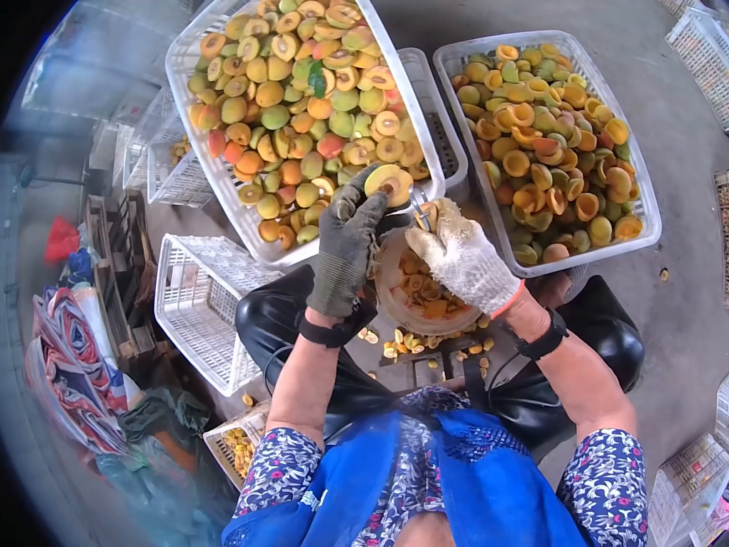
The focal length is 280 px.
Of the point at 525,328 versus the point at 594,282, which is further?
the point at 594,282

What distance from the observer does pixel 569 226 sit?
0.418 m

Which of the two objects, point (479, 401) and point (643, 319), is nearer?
point (479, 401)

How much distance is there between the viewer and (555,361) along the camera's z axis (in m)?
0.237

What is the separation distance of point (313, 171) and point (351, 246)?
0.888 ft

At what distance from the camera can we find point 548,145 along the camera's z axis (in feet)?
1.114

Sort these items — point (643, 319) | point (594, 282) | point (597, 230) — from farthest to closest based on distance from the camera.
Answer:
point (643, 319) → point (594, 282) → point (597, 230)

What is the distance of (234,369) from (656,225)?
107.5 centimetres

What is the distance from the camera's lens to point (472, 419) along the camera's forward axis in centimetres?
31.6

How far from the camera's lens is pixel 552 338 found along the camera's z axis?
0.784 feet

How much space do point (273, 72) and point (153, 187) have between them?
99.7 cm

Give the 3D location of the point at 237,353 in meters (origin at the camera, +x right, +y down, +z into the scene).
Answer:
(-0.353, 0.212, 0.691)

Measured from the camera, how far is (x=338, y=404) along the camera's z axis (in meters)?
0.467

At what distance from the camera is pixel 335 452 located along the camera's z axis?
260mm

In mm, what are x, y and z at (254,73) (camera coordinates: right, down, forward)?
(-200, -338, 363)

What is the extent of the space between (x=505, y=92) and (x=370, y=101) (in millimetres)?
274

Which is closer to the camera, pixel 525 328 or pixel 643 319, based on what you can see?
pixel 525 328

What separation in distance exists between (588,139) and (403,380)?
2.441 ft

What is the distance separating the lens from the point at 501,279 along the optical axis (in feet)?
0.836

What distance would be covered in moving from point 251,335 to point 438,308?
0.454 m

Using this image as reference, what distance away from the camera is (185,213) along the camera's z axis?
4.080ft

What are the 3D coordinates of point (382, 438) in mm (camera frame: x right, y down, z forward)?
(15, 176, 263)

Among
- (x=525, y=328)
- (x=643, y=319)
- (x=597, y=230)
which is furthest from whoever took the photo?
(x=643, y=319)
